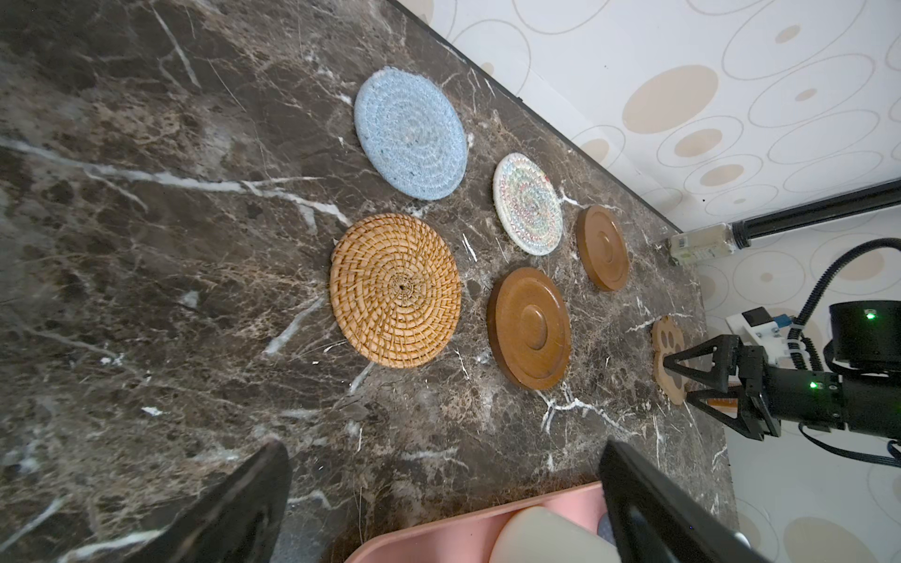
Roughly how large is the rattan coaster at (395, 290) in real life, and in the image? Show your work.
Physical size ≈ 10.4 cm
Edges: (395, 214), (395, 367)
Apparent size = 367 − 214 = 153 px
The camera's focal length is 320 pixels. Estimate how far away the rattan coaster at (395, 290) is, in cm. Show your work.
Depth = focal length × physical size ÷ apparent size = 320 × 10.4 ÷ 153 = 21.8 cm
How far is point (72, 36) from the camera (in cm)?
15.3
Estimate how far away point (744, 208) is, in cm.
62.9
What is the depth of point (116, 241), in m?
0.149
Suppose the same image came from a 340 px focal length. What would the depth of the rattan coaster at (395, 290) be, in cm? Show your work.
Depth = focal length × physical size ÷ apparent size = 340 × 10.4 ÷ 153 = 23.1 cm
